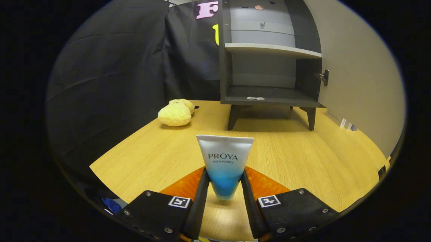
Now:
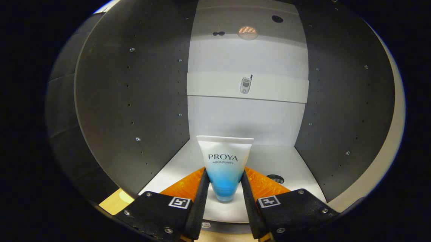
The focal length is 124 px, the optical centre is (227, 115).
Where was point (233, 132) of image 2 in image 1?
hidden
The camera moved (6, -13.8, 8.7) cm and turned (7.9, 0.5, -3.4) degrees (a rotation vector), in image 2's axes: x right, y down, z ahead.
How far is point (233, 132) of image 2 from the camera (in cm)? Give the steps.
Match in image 1: hidden, so can't triangulate
Depth ~ 36.4 cm
